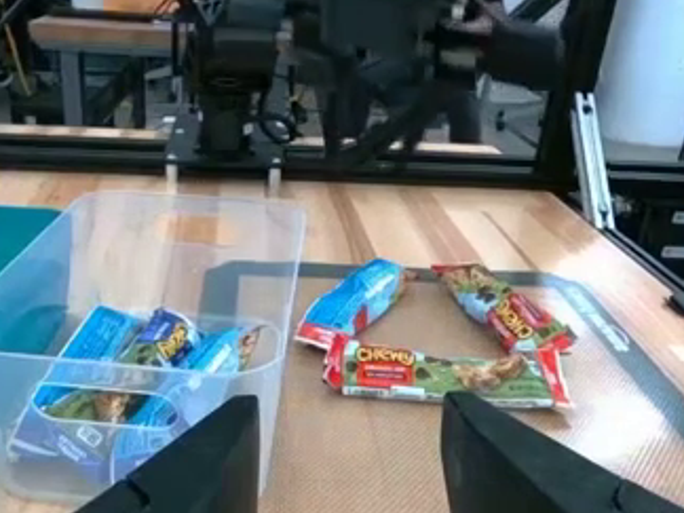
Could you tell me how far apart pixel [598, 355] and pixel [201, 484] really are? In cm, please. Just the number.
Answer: 43.4
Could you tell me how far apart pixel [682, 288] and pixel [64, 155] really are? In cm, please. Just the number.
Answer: 60.5
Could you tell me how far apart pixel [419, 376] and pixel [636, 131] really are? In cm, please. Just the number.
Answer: 376.8
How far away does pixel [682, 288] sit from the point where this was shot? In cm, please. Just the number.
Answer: 58.0
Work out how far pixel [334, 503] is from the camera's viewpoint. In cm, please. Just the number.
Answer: 31.0
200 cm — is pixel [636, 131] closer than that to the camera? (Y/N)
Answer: N
